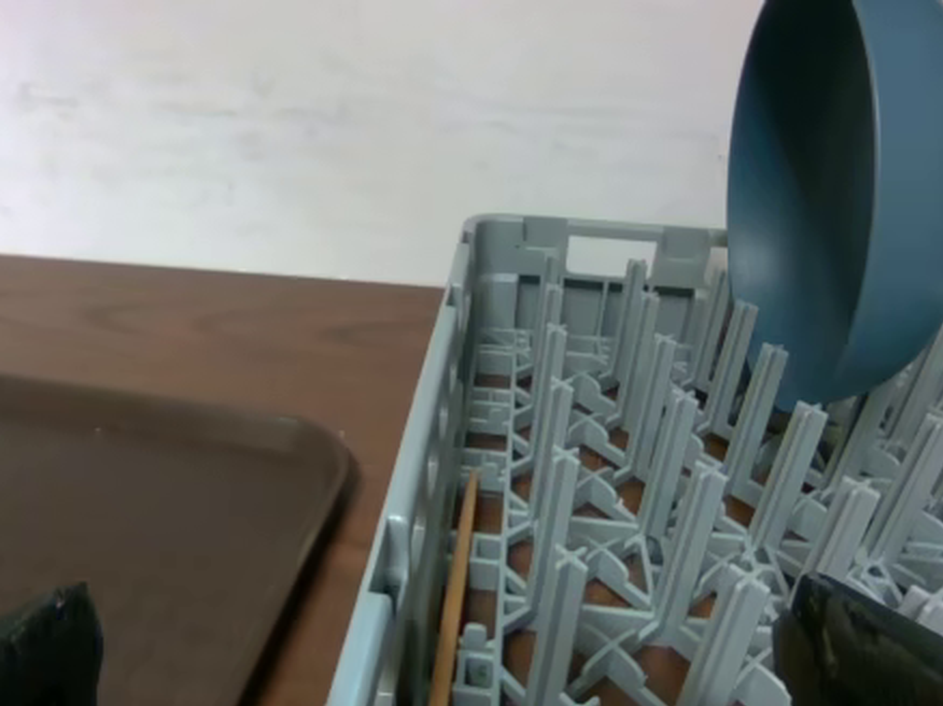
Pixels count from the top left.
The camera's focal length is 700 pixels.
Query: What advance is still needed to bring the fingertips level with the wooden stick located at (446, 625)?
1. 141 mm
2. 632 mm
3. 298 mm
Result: 1
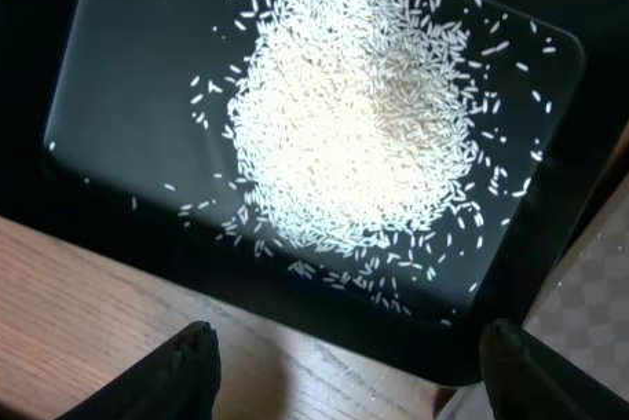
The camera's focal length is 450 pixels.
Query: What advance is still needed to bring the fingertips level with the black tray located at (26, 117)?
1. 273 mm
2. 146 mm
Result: 2
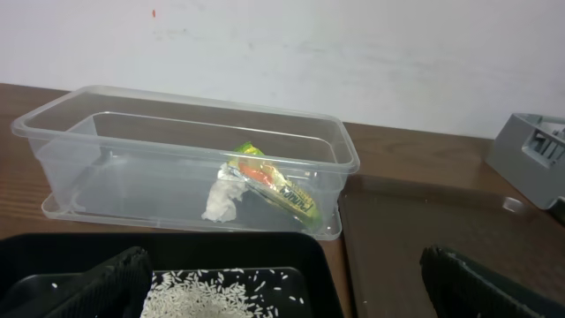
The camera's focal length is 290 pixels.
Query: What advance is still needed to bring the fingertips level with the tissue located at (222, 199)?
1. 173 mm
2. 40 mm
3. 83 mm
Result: 1
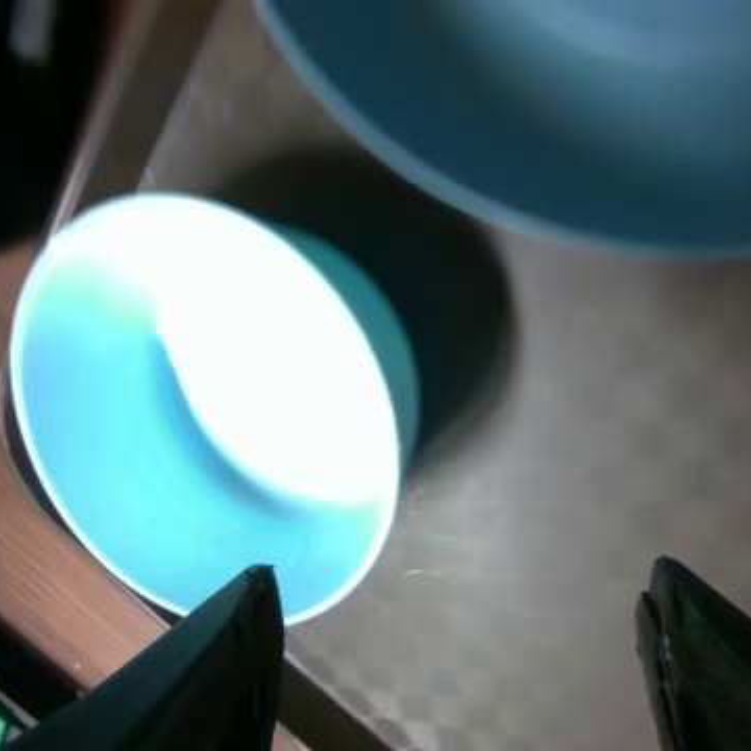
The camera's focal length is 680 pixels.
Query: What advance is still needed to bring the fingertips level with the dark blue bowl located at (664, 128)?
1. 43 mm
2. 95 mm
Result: 2
